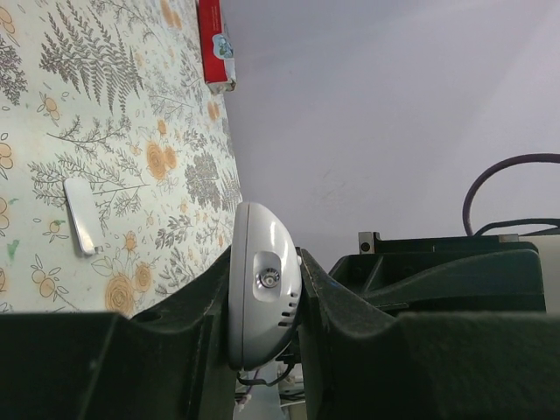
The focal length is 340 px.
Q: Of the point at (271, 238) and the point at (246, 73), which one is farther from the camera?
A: The farther one is the point at (246, 73).
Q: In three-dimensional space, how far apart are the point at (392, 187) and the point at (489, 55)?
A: It comes to 33.1 cm.
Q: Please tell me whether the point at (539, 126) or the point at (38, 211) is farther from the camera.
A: I'd go with the point at (539, 126).
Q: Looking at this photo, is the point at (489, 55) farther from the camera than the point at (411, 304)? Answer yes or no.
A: yes
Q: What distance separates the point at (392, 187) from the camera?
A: I'd estimate 76.4 cm.
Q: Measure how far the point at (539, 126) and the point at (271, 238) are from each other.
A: About 83.9 cm apart.
